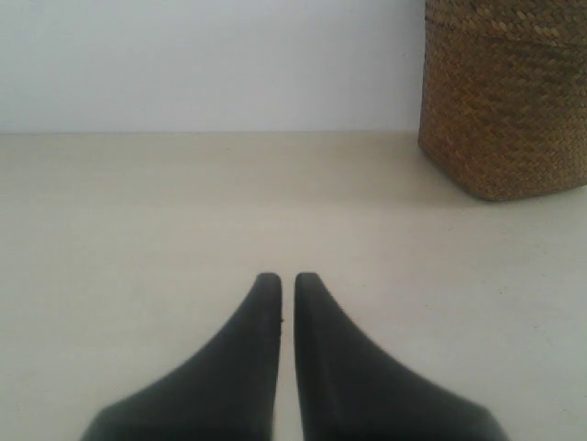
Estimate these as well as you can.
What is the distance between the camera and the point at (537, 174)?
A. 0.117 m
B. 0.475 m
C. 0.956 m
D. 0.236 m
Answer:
B
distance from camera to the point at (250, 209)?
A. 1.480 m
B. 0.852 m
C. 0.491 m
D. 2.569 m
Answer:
C
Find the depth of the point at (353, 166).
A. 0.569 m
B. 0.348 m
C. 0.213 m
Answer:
A
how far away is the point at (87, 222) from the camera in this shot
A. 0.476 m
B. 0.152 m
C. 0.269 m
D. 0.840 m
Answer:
A
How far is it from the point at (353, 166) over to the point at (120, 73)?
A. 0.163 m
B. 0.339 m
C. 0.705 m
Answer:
B
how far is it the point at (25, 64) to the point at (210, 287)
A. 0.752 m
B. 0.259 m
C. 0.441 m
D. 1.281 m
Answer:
C
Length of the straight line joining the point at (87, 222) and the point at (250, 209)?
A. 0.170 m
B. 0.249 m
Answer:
A
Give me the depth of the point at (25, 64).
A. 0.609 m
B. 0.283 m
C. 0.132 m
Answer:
A
